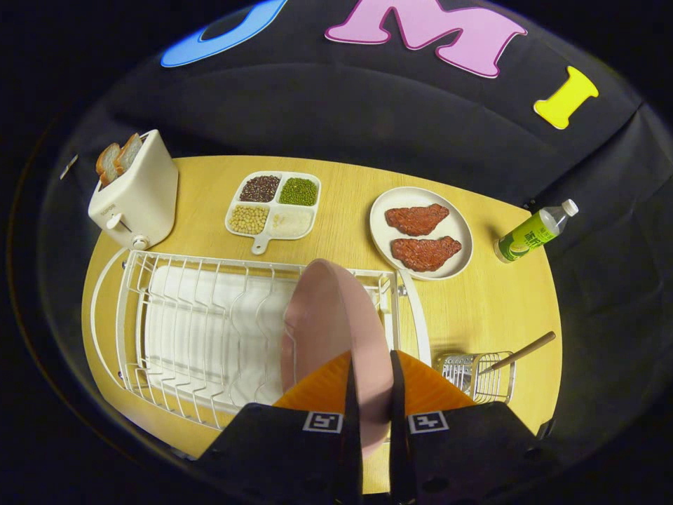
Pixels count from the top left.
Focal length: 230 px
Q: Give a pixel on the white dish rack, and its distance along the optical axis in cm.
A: (204,330), 27.9 centimetres
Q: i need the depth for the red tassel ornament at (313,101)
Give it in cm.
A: not visible
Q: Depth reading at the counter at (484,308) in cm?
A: ~33.5 centimetres
